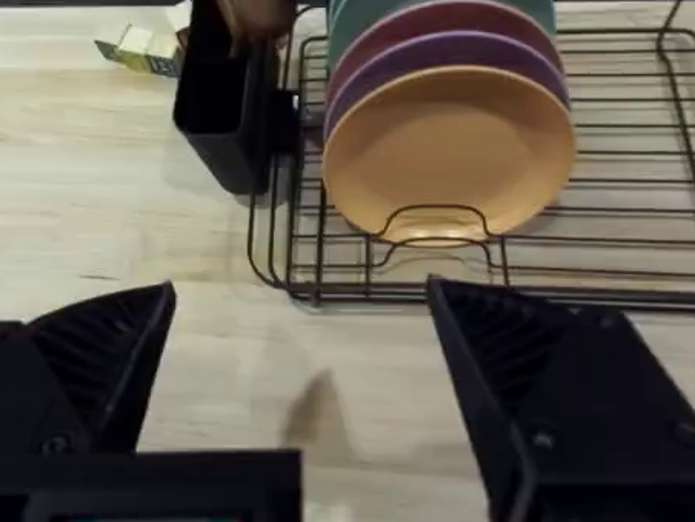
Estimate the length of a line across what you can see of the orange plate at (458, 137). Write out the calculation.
True size ~ 17.2 cm
Edge pixels: (325, 156), (574, 156)
Size in pixels = 574 - 325 = 249 px
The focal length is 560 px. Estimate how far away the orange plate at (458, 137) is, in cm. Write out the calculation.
Depth = focal length * true size / size in pixels = 560 * 17.2 / 249 = 38.7 cm
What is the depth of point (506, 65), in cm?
34.6
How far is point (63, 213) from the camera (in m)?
0.530
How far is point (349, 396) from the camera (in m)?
0.439
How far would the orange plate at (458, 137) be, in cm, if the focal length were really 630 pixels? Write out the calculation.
Depth = focal length * true size / size in pixels = 630 * 17.2 / 249 = 43.5 cm
